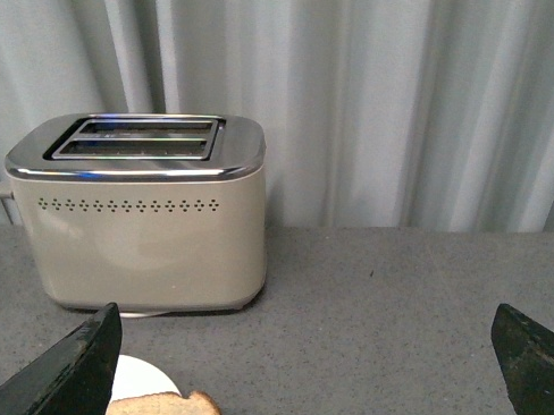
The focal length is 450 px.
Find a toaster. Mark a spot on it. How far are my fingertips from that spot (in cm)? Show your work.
Where the fingertips would meet: pixel (296, 315), depth: about 10.0 cm
Toaster: pixel (142, 205), depth: about 41.5 cm
Ahead = object depth - fingertip depth = 41.5 - 10.0 = 31.5 cm
Right of the fingertips: about -11.6 cm
Down from the fingertips: about -3.0 cm
Total distance = sqrt(ahead^2 + right^2 + down^2) = sqrt(31.5^2 + (-11.6)^2 + (-3.0)^2) = 33.7 cm
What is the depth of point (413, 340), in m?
0.465
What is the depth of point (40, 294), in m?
0.533
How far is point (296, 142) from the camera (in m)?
0.608
